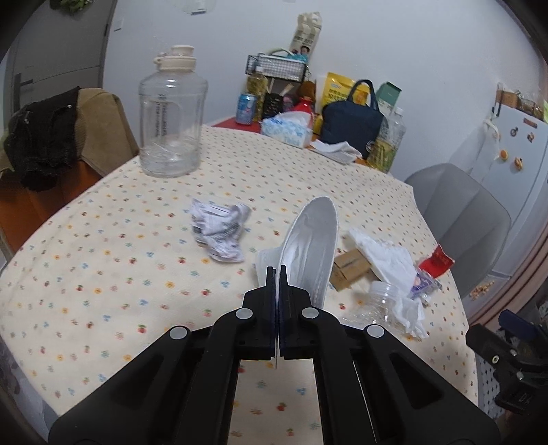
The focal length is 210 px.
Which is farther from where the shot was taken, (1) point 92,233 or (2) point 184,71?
(2) point 184,71

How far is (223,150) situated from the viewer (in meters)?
0.47

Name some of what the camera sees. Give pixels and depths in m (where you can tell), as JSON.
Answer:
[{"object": "white face mask", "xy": [313, 239], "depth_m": 0.124}, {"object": "large clear water jug", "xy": [170, 116]}, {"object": "small cardboard box", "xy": [349, 268], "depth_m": 0.216}, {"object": "crumpled paper ball", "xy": [219, 229], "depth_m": 0.205}]

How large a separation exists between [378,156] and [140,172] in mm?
666

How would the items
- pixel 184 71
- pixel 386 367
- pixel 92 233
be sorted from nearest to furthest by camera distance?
pixel 386 367, pixel 92 233, pixel 184 71

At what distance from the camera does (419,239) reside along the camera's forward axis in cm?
35.2

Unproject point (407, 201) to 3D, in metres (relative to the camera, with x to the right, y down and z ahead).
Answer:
(0.369, -0.050, 0.498)

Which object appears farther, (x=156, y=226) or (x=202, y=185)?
(x=202, y=185)

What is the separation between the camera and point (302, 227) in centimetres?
12.3

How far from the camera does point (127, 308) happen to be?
0.14 metres

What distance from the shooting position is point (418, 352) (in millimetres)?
162

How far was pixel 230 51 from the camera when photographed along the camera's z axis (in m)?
0.80

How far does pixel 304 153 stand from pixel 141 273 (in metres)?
0.50

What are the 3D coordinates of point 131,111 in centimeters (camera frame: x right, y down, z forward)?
(-96.7, -72.9, 105.1)

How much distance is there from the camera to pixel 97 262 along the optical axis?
167 mm

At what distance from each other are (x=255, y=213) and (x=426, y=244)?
345mm

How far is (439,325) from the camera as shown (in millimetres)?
193

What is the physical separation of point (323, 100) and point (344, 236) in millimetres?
701
